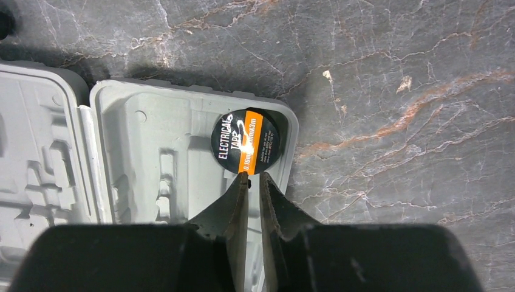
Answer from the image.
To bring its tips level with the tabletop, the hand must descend 3.8 cm.
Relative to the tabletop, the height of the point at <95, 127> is 2.4 cm.
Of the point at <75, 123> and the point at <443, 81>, the point at <75, 123> is higher.
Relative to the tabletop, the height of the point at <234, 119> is 2.1 cm.
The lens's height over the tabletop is 16.3 cm.
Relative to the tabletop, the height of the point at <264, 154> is 2.3 cm.
